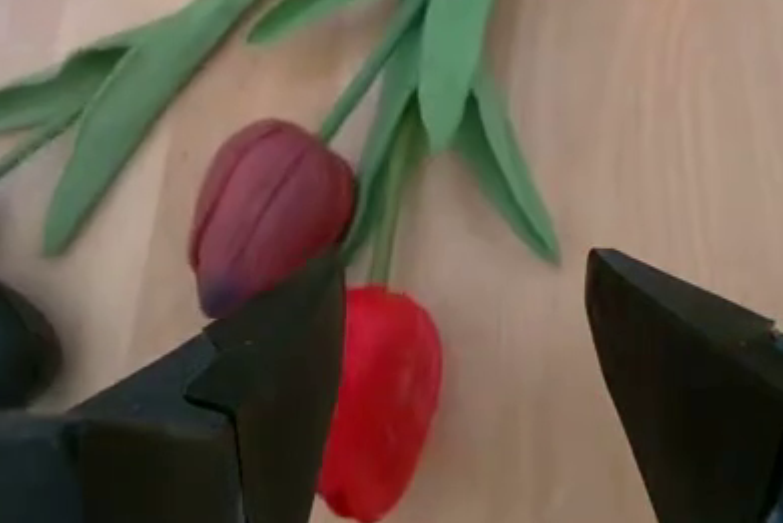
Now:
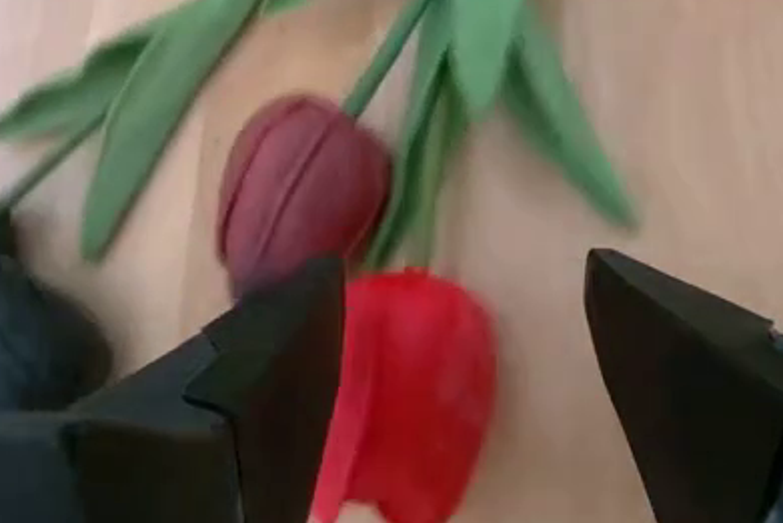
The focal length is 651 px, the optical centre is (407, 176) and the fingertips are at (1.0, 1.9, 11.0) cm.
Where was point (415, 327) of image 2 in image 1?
[373, 336]
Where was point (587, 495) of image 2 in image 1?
[505, 492]
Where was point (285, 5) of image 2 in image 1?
[268, 35]
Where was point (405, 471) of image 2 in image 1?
[362, 467]
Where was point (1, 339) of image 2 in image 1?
out of view
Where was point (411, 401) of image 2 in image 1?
[367, 404]
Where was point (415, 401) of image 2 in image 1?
[371, 404]
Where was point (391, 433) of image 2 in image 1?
[346, 432]
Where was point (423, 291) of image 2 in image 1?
[382, 303]
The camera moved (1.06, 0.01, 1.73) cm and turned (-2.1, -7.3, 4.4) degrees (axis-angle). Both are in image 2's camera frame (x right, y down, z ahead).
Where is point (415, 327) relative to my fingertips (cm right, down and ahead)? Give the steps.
Same point in image 1: (373, 336)
Lens distortion: small
Corrected for the turn = (373, 336) rotated by (2.1, 7.3, -4.4) degrees = (467, 310)
Parallax in x = 467 - 415 = 52 px
Pixels from centre = 467 - 407 = 60 px
Depth = (focal length · move right - pixels from centre · move ahead) / parallax = (651 · 1.06 - 60 · 1.73) / 52 = (690.06 - 103.8) / 52 = 586.26 / 52 = 11.3 cm
Right of the camera = (x - centre x) · depth / focal length = (415 - 407) · 11.3 / 651 = 0.1 cm
Down from the camera = (y - centre y) · depth / focal length = (327 - 176) · 11.3 / 651 = 2.6 cm
Offset = (right, down, depth) - fingertips = (0.1, 2.6, 11.3) - (1.0, 1.9, 11.0) = (-0.9, 0.7, 0.3) cm
Between the fingers? yes
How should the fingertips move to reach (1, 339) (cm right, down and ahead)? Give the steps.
Same point in image 1: out of view, so can't triangulate
Estimated depth ≈ 14.4 cm
Right of the camera ≈ -9.1 cm
Down from the camera ≈ 3.7 cm
Offset = (right, down, depth) - fingertips = (-9.1, 3.7, 14.4) - (1.0, 1.9, 11.0) = (-10.1, 1.8, 3.4) cm
Between the fingers? no
